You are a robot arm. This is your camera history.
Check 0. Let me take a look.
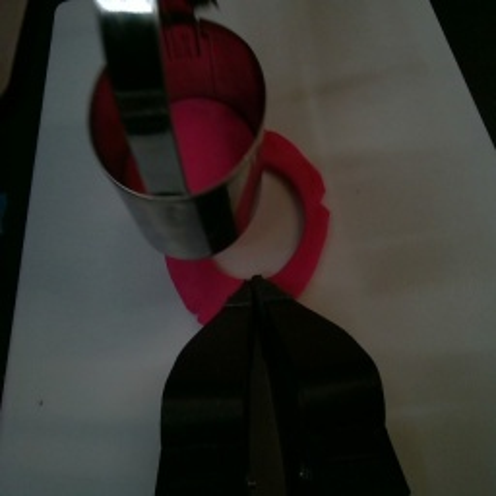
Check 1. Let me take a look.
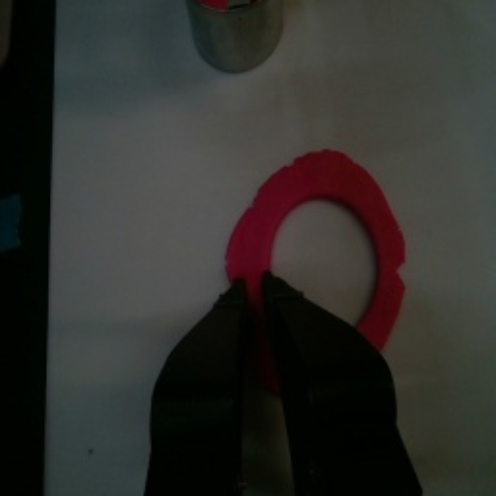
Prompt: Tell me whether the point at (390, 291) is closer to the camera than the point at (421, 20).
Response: Yes

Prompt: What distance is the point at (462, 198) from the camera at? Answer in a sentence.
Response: Looking through the camera, the point at (462, 198) is about 6.1 inches away.

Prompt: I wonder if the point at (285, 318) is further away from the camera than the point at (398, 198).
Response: No

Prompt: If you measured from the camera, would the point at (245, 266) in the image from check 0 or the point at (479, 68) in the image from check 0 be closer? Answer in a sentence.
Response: Between the point at (479, 68) in the image from check 0 and the point at (245, 266) in the image from check 0, the nearer to the camera turns out to be the point at (245, 266) in the image from check 0.

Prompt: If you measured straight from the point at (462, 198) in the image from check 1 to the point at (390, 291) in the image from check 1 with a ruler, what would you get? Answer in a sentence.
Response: The point at (462, 198) in the image from check 1 and the point at (390, 291) in the image from check 1 are 2.2 inches apart.

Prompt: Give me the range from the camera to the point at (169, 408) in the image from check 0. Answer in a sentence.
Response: The point at (169, 408) in the image from check 0 is at a depth of 2.8 inches.

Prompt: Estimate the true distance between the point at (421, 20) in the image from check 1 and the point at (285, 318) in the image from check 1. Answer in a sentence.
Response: The actual distance between the point at (421, 20) in the image from check 1 and the point at (285, 318) in the image from check 1 is close to 6.3 inches.

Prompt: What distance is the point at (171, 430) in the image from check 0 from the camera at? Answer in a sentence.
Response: The depth of the point at (171, 430) in the image from check 0 is 2.8 inches.

